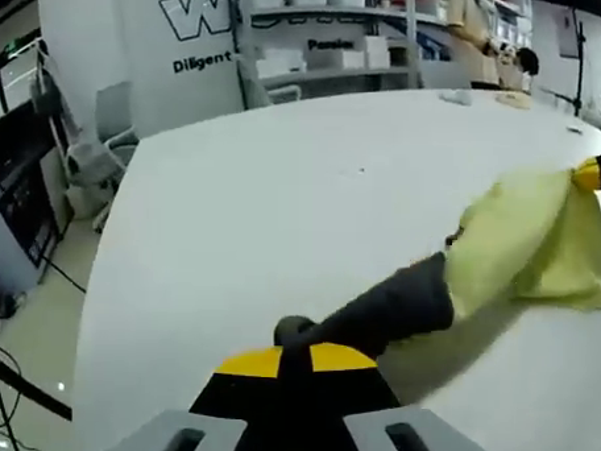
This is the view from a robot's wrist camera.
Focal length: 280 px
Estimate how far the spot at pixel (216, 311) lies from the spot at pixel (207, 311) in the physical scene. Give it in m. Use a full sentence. The 3D distance between the spot at pixel (207, 311) and the spot at pixel (216, 311) comes to 0.010 metres.
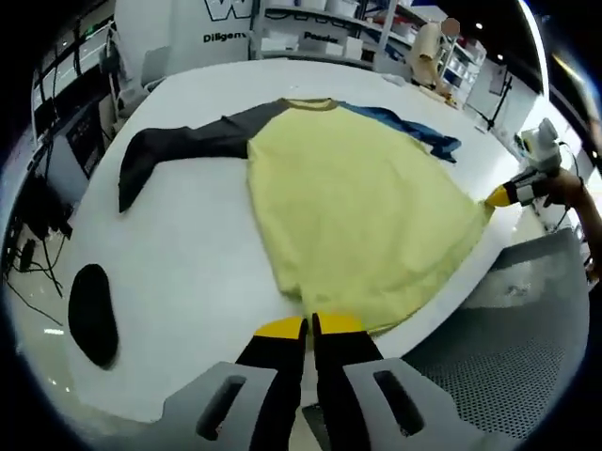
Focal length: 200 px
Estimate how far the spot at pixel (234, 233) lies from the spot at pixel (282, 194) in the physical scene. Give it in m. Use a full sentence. The 3D distance between the spot at pixel (282, 194) and the spot at pixel (234, 233) comes to 0.066 metres.
